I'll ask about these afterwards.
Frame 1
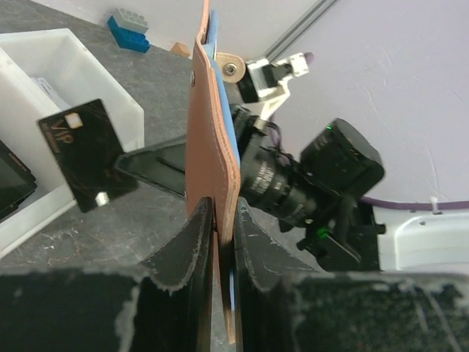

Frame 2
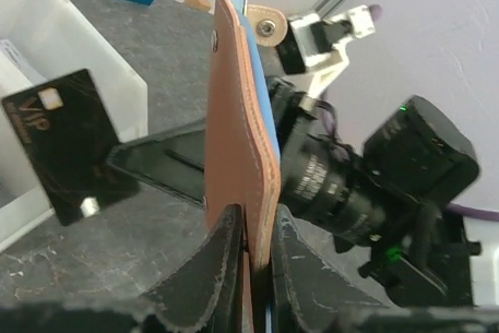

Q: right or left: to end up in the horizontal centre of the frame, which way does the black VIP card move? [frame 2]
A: right
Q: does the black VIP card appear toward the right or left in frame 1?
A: left
